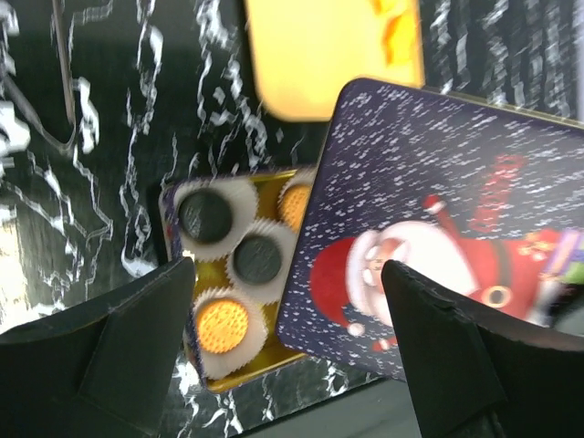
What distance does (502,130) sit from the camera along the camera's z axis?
0.566 feet

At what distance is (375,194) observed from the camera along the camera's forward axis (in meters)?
0.190

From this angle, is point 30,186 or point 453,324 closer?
point 453,324

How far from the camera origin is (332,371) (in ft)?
1.322

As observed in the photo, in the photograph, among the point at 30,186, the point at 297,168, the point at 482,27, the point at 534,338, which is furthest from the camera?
the point at 482,27

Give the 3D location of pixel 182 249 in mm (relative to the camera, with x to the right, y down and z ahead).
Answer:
(-87, 21, 279)

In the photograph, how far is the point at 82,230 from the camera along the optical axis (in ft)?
0.914

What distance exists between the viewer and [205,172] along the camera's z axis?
0.325 m

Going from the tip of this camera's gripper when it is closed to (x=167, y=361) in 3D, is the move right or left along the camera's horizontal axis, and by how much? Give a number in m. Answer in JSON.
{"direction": "left", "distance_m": 0.041}

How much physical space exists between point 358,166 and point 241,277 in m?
0.177

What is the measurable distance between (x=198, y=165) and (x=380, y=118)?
0.192 metres

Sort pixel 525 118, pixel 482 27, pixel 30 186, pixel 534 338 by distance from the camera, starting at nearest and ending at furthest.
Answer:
pixel 534 338 → pixel 525 118 → pixel 30 186 → pixel 482 27

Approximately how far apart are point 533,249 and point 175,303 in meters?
0.175

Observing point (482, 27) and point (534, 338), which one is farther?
point (482, 27)

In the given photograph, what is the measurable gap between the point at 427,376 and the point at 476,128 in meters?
0.126

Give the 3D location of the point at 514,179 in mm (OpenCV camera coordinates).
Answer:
(110, -21, 175)

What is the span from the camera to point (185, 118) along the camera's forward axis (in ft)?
1.032

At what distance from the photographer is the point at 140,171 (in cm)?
29.8

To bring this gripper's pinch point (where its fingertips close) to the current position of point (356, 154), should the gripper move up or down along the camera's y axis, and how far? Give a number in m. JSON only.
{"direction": "up", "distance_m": 0.055}

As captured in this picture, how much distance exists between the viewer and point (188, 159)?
31.7cm

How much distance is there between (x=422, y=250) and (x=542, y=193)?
64 millimetres

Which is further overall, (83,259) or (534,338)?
(83,259)

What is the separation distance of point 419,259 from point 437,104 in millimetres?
81

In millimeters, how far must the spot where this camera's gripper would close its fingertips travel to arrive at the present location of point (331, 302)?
70

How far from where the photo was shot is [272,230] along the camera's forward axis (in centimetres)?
33.7

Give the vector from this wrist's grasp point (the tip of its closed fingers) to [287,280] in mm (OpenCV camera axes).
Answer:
(-1, 16, 65)

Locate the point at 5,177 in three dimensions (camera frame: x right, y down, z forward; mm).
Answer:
(-208, -32, 254)
